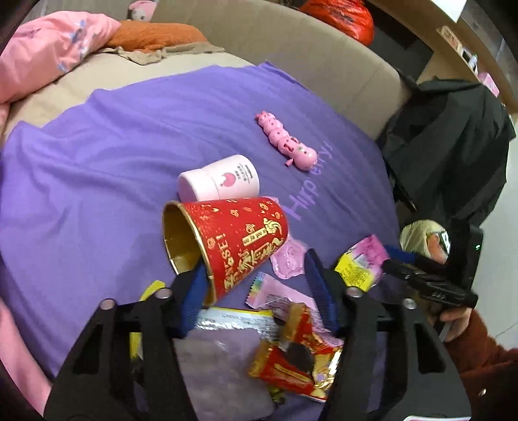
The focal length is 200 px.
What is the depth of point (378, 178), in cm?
41.5
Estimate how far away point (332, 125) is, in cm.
49.9
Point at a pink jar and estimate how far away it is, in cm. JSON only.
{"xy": [220, 178], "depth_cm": 17.0}
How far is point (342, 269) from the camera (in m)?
0.187
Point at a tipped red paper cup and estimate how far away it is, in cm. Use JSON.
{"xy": [233, 239], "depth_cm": 11.4}
